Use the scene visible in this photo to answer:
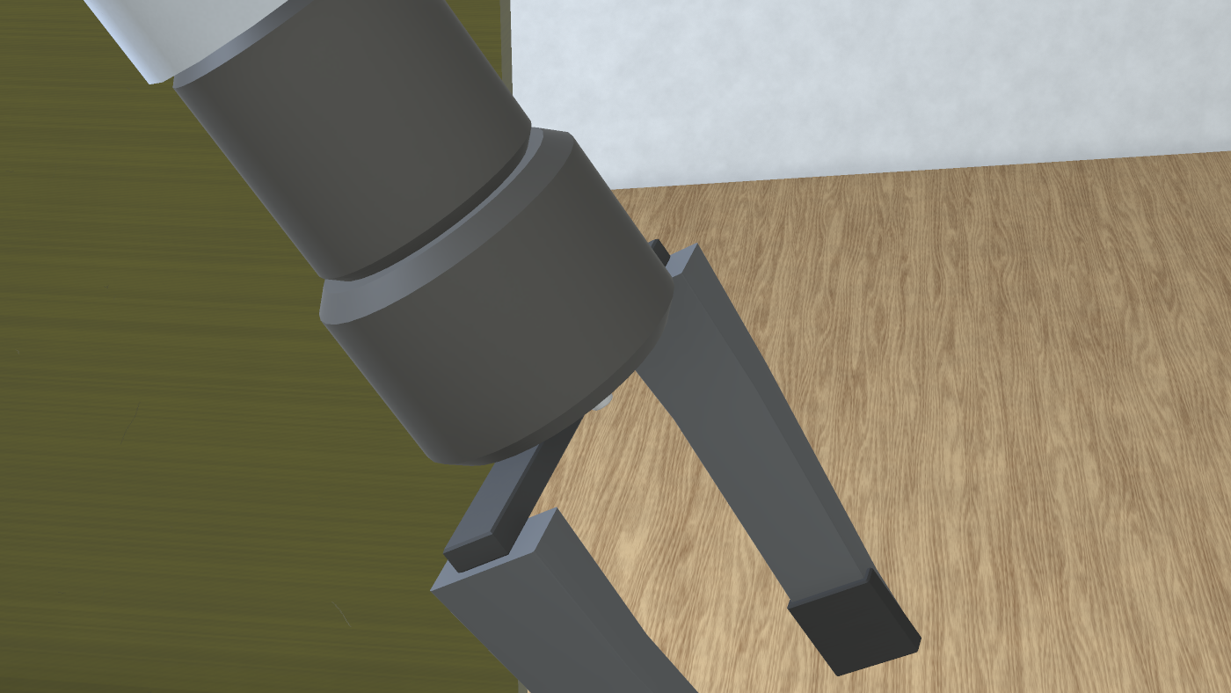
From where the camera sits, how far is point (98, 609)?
85.7cm

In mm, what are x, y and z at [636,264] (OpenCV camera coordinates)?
(4, -16, 399)

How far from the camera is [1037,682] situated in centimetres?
216.1

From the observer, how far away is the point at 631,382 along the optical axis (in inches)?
115.38

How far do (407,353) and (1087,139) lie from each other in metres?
3.711

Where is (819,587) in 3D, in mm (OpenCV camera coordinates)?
(49, 58, 479)

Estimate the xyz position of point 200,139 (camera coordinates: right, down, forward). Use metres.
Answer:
(-0.159, -0.079, 0.770)

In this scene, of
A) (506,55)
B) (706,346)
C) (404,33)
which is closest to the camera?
(404,33)

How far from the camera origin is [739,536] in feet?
8.134

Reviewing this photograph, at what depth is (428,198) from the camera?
1.242 feet

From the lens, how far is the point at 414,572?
2.718 feet

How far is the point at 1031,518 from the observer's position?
2522 millimetres

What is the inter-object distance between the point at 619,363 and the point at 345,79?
76 millimetres

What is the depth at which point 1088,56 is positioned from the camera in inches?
152.81

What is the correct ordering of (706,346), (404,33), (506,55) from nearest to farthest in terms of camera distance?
(404,33), (706,346), (506,55)

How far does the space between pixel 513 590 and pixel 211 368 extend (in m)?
0.453

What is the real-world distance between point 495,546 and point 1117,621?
2.016 meters

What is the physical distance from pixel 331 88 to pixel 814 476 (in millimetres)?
161

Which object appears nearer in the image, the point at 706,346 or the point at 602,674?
the point at 602,674

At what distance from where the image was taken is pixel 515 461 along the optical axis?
396 millimetres

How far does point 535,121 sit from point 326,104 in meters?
3.371

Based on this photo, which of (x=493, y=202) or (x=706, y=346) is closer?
(x=493, y=202)
